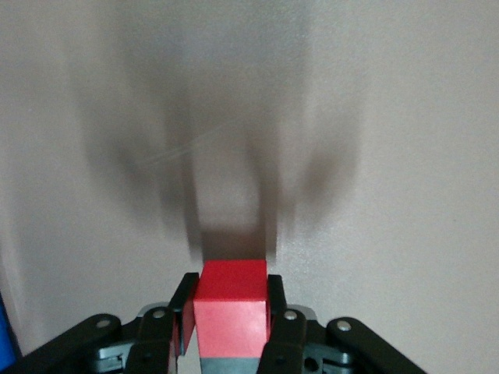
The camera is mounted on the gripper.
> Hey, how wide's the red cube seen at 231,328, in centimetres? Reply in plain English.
The red cube seen at 231,328 measures 3.2 centimetres across.
